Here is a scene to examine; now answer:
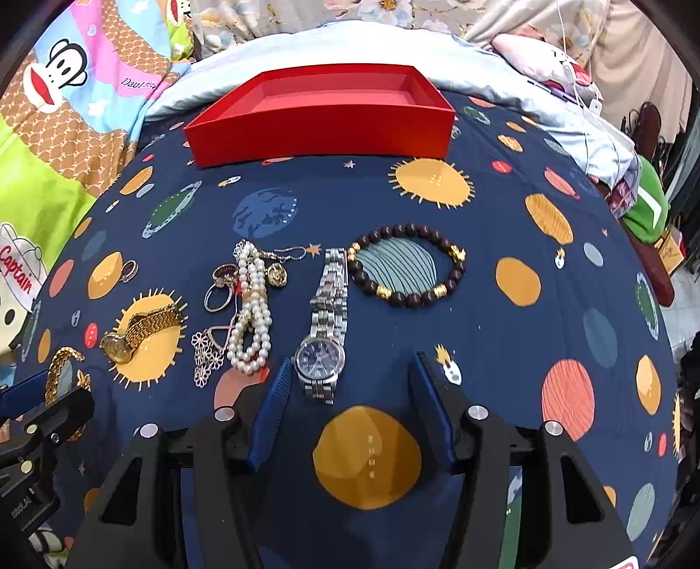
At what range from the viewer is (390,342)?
0.431 feet

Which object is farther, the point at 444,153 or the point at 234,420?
the point at 444,153

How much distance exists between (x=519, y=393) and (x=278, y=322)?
5.18 inches

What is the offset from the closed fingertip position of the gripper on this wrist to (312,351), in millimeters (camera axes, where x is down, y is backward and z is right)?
(-10, 5, -19)

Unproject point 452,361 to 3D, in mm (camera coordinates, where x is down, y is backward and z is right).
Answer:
(33, -125, 50)

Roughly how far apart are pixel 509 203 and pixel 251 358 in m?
0.218

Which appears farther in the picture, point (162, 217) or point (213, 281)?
point (162, 217)

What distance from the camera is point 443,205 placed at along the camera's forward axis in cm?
18.3

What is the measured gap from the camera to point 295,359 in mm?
123

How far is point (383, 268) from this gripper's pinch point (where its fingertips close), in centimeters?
6.0

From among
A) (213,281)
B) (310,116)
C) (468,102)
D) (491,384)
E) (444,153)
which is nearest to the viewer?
(491,384)

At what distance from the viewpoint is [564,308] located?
137 millimetres

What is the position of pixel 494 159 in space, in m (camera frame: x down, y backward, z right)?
(-0.138, -0.224, 0.146)

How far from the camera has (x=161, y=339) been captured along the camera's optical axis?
0.132 meters

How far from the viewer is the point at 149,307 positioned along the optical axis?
0.144 m

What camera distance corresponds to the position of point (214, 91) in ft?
1.100

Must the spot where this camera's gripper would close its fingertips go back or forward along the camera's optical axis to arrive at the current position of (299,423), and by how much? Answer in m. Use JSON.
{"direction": "back", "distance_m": 0.018}

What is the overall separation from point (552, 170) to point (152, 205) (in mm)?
437

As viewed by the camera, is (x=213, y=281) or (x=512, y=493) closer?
(x=512, y=493)

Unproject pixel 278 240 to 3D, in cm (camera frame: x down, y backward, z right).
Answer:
(-3.5, -16.8, -4.7)

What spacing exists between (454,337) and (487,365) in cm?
2.3

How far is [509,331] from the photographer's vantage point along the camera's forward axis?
0.131 metres

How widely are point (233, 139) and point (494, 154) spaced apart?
0.260 metres

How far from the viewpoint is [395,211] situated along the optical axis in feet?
0.588

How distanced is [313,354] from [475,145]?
26.8cm

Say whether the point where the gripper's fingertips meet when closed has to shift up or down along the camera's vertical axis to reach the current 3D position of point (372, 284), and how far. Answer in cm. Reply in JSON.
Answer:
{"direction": "up", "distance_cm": 4.2}

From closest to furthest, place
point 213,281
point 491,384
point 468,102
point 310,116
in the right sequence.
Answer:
point 491,384, point 213,281, point 310,116, point 468,102
